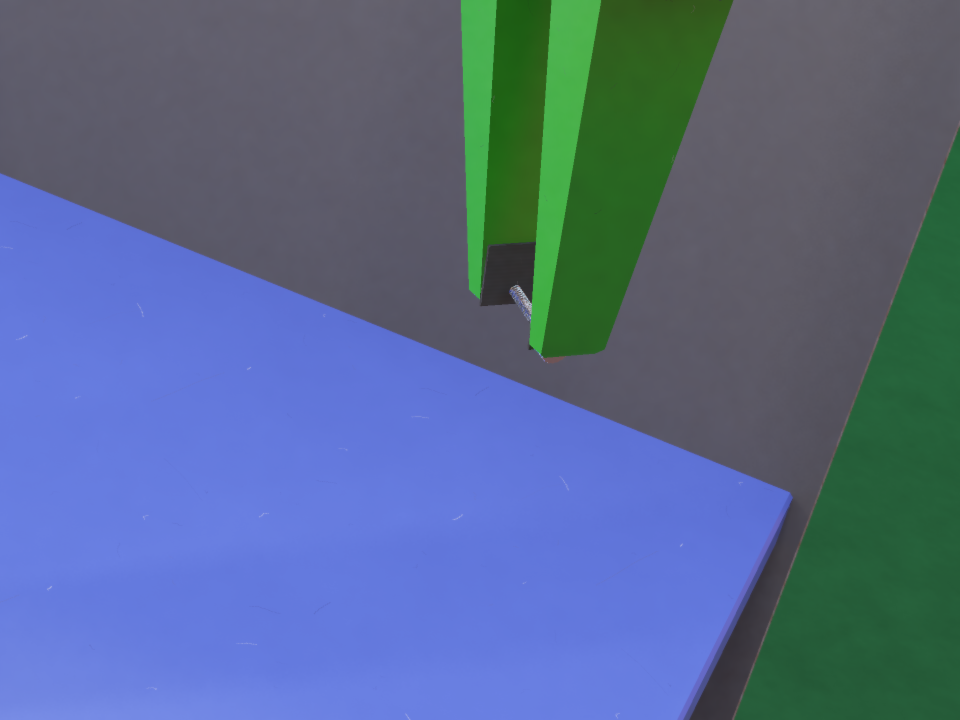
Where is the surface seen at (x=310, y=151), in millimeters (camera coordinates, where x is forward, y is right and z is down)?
(1421, -78, -96)

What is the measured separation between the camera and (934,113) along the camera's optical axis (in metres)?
1.32

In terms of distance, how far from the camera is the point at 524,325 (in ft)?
4.67

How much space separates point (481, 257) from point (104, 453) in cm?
59.8

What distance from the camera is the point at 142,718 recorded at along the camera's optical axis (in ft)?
3.78

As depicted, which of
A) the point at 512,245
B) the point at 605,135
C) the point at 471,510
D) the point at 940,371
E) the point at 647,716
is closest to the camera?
the point at 605,135

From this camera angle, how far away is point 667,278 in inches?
54.78

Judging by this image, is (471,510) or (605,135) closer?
(605,135)

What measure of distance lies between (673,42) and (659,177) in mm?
35

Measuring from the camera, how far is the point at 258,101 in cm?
141.9

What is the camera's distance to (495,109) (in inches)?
27.84

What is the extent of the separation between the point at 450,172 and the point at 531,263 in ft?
2.22

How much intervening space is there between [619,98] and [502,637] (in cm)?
61.4

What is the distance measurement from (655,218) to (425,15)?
137mm

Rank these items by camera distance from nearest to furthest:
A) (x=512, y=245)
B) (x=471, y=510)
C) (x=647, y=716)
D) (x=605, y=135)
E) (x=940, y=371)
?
(x=605, y=135)
(x=512, y=245)
(x=647, y=716)
(x=471, y=510)
(x=940, y=371)

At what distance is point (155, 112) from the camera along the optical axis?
1.44 metres

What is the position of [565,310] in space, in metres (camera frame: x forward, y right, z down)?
(0.698, 0.019, -0.011)

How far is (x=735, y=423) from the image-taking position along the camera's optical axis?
1.41m

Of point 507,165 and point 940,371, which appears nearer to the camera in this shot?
point 507,165

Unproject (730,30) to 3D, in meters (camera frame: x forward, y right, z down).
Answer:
(1.333, 0.108, -0.142)

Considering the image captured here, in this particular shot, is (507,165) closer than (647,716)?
Yes

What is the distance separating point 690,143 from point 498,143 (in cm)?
65.7

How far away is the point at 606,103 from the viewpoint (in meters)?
0.67
